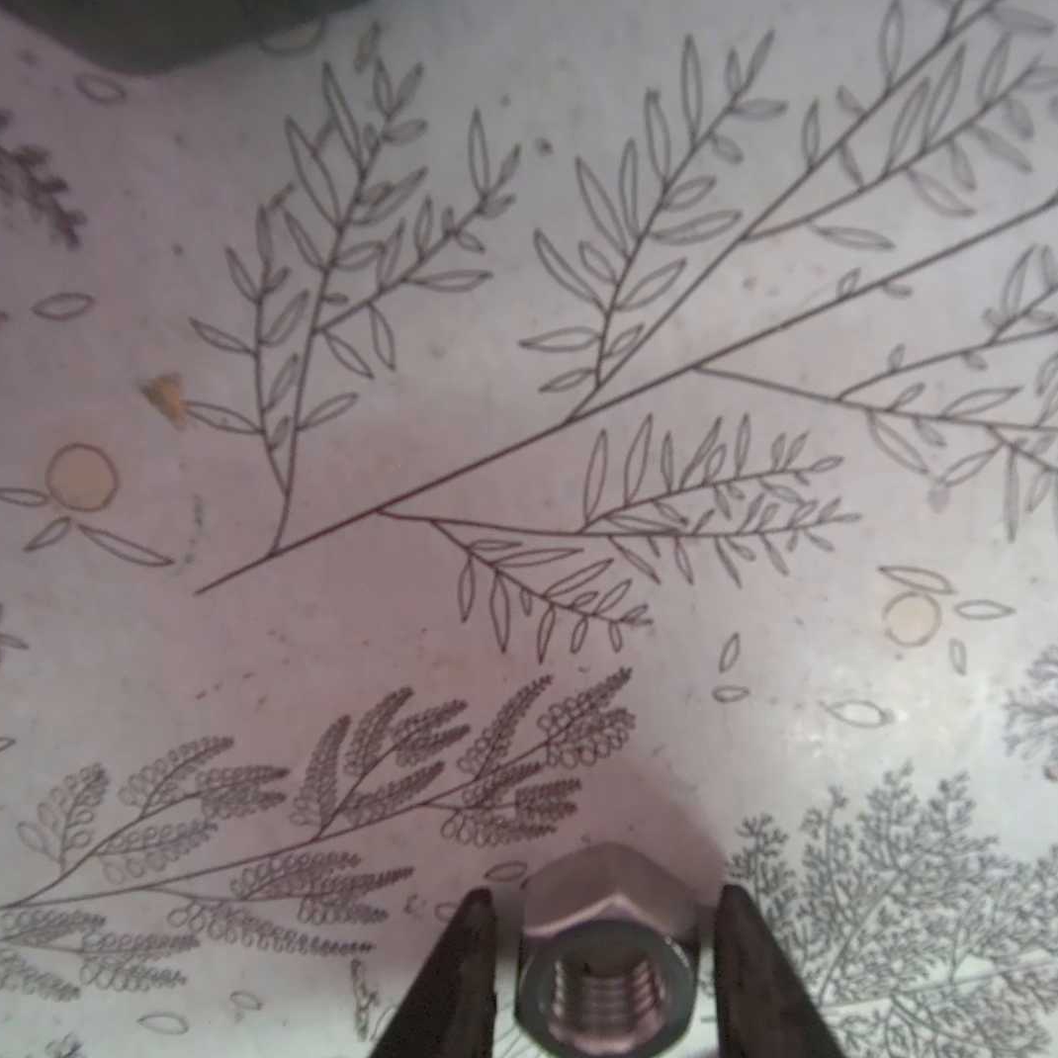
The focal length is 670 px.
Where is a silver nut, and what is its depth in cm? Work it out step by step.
Pixel: (608, 938)
Edges: (520, 951), (697, 962)
Span in pixels = sqrt((697 - 520)^2 + (962 - 951)^2) = 177 px
True span ≈ 2.4 cm
Distance from the camera = focal length * true span / span in pixels = 670 * 2.4 / 177 = 9.1 cm
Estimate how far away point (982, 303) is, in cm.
8.1
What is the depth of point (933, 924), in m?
0.100
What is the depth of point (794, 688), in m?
0.091
